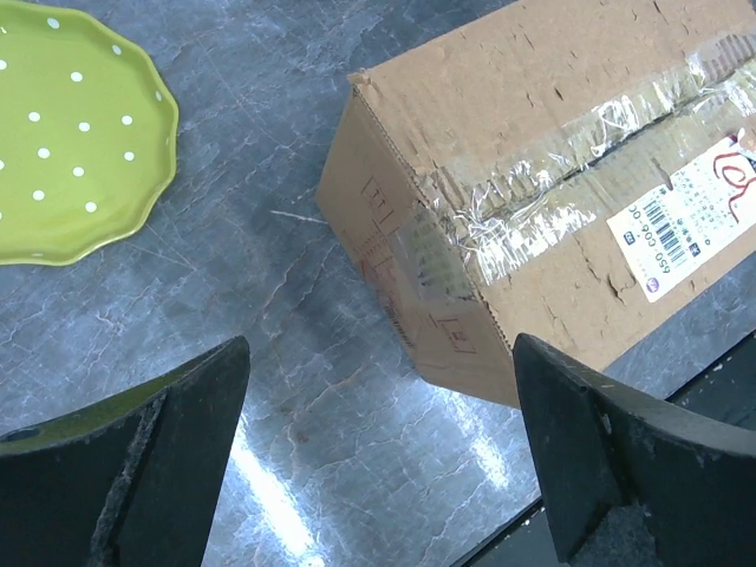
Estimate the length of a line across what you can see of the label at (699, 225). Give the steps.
True size ~ 4.9 cm
Endpoints: (669, 182), (718, 251)
Apparent size = sqrt((718 - 669)**2 + (251 - 182)**2) = 85 px
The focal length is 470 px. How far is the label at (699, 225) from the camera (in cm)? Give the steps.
Depth = focal length * true size / apparent size = 470 * 4.9 / 85 = 27.1 cm
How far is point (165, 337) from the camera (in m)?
0.354
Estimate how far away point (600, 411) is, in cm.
8.8
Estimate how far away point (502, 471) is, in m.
0.409
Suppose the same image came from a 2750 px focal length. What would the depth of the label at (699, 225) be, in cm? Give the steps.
Depth = focal length * true size / apparent size = 2750 * 4.9 / 85 = 158.5 cm
